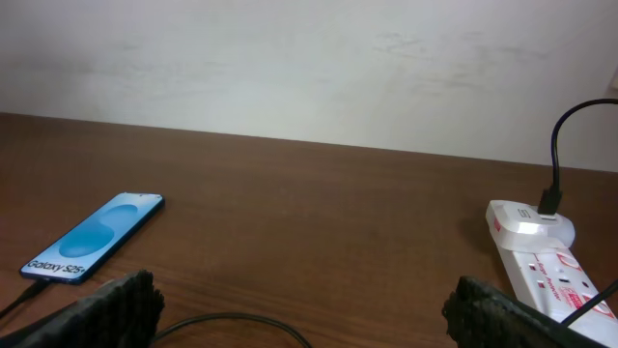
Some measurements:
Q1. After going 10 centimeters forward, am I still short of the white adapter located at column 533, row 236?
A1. Yes

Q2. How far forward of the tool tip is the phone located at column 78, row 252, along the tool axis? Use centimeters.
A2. That'd be 20.5 centimeters.

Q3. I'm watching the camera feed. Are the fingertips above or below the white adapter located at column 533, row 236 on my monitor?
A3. The fingertips appear below the white adapter located at column 533, row 236 in the image.

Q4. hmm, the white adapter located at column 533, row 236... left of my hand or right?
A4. right

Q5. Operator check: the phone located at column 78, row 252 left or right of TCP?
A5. I'm going with left.

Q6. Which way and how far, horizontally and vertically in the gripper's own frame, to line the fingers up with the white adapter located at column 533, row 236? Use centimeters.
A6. Shift 23.3 centimeters right and 12.1 centimeters down.

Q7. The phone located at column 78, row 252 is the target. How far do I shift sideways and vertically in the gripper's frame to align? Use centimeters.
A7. Shift 25.6 centimeters left and 15.4 centimeters down.

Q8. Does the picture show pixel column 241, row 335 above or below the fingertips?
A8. In the picture, pixel column 241, row 335 is below the fingertips.

